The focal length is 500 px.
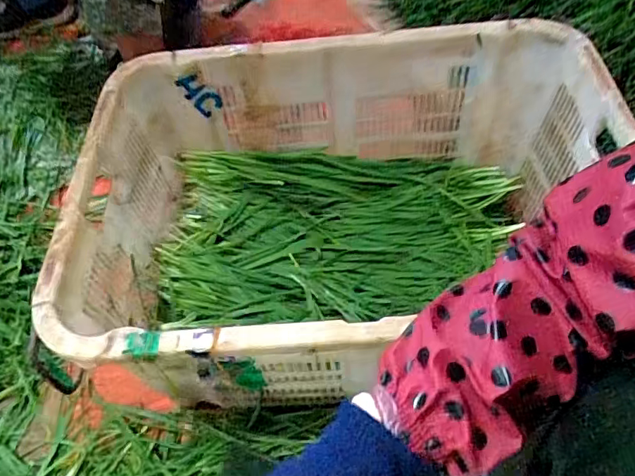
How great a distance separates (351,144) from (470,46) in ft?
0.81

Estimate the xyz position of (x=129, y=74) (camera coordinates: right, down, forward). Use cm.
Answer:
(-27.0, -23.4, 71.4)

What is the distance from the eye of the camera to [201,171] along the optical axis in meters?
0.85

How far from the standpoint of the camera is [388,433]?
0.928 ft

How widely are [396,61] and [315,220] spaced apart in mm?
273

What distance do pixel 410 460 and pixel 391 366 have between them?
0.05 meters

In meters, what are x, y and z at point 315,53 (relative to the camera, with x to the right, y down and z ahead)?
(-0.004, -0.272, 0.736)

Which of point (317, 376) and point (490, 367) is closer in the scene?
point (490, 367)

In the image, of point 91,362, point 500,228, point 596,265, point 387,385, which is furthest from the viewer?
point 500,228

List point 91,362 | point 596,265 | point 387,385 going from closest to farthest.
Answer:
point 596,265 → point 387,385 → point 91,362

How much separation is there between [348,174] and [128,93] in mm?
378

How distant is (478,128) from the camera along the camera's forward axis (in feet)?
2.80

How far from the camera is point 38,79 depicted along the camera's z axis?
1.24m

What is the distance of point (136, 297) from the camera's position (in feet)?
2.25

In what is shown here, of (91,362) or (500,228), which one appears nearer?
(91,362)

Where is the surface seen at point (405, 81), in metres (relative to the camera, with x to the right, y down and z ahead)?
(0.136, -0.242, 0.773)

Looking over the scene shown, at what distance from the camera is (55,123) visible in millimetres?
1150

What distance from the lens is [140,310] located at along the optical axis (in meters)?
0.69

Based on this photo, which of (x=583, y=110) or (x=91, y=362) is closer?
(x=91, y=362)

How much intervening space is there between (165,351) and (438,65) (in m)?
0.57

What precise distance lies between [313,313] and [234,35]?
1.11 m

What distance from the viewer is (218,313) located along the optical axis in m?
0.72

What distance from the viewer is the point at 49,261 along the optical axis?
54.3 centimetres
